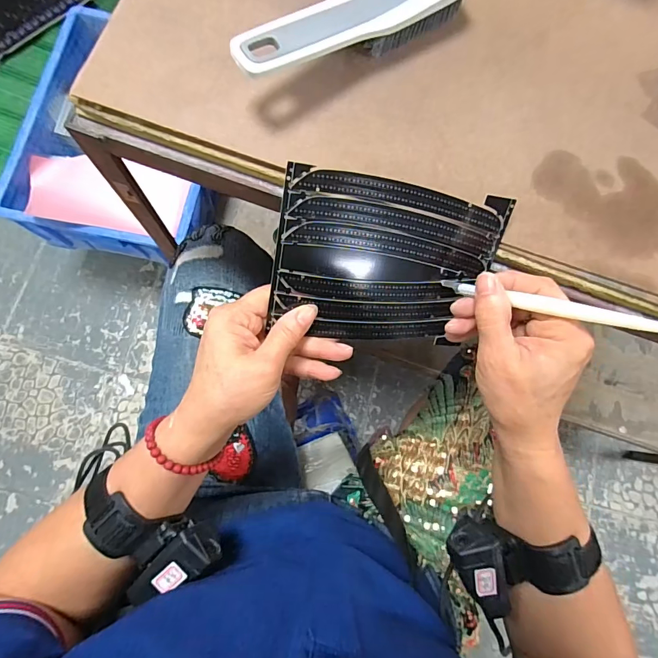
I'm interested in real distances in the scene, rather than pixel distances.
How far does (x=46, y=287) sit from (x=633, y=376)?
1335 millimetres

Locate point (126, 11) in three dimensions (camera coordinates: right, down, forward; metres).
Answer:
(-0.146, -0.229, 0.286)

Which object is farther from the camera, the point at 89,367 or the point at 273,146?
the point at 89,367

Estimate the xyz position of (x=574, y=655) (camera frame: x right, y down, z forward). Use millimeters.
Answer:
(170, 226, 298)

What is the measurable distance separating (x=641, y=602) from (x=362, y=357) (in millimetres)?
847

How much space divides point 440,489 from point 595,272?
29.0 cm

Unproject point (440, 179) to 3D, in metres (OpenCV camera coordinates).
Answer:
(0.081, -0.110, 0.296)

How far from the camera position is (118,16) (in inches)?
11.21

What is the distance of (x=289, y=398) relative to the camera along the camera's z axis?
807 millimetres

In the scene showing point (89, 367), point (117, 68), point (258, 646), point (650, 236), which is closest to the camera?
point (258, 646)

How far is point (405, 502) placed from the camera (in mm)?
471

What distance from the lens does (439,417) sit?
0.536 metres

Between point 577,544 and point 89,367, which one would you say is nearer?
point 577,544

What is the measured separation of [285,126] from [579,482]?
112.7cm

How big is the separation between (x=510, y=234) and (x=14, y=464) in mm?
1133

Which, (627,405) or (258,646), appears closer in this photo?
(258,646)

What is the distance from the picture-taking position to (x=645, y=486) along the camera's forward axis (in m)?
1.037

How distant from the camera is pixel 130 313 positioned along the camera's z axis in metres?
1.016

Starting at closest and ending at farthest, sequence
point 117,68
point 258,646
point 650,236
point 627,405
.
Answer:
point 258,646
point 117,68
point 650,236
point 627,405

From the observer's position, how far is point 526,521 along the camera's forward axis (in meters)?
0.296

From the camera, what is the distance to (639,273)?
0.307m

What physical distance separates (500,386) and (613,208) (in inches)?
6.86

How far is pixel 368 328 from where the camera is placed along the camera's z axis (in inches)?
12.41
